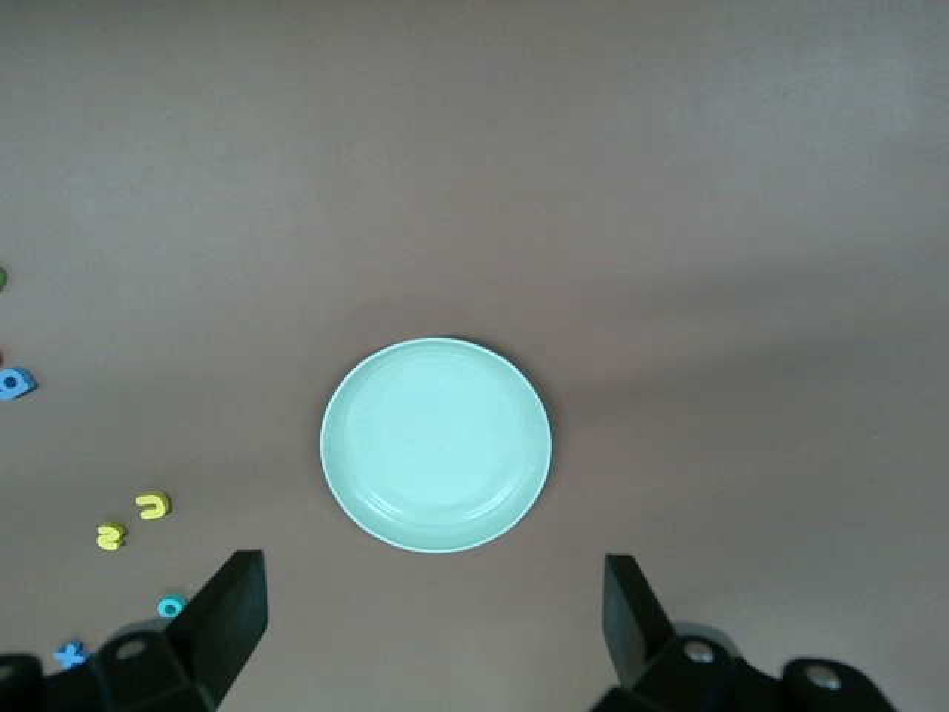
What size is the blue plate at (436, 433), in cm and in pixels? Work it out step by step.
Actual size ≈ 19.8 cm
Edge pixels: (321, 445), (550, 445)
Size in pixels = 550 - 321 = 229 px
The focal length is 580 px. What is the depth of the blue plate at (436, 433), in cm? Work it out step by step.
Depth = focal length · actual size / size in pixels = 580 · 19.8 / 229 = 50.1 cm
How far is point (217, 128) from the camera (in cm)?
45.4
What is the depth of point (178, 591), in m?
0.55
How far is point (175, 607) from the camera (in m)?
0.55
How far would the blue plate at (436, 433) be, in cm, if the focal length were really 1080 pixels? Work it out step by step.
Depth = focal length · actual size / size in pixels = 1080 · 19.8 / 229 = 93.4 cm
